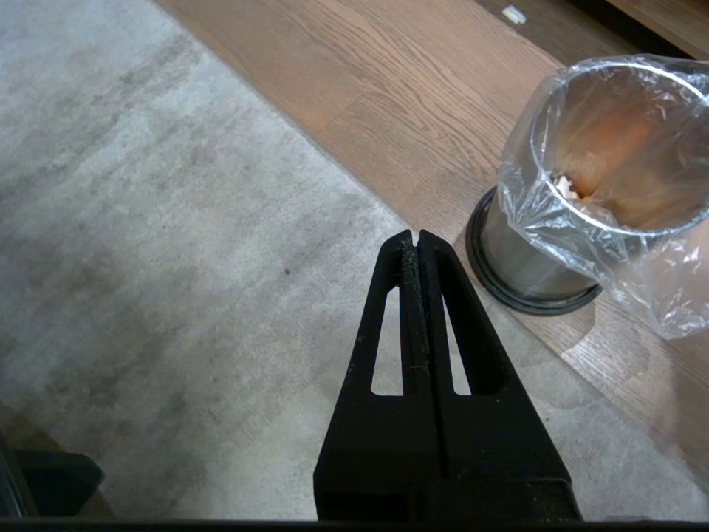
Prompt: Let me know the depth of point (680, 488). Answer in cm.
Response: About 63.6 centimetres.

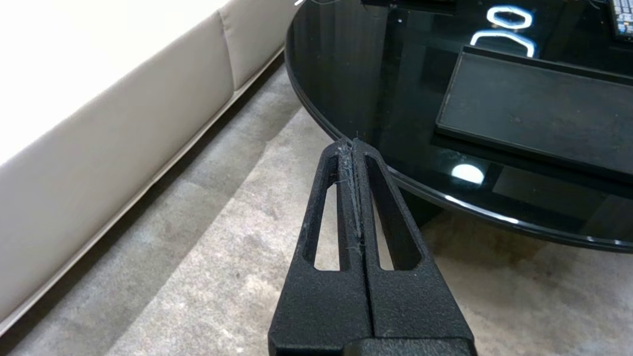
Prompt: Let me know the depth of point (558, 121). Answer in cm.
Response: About 55.4 centimetres.

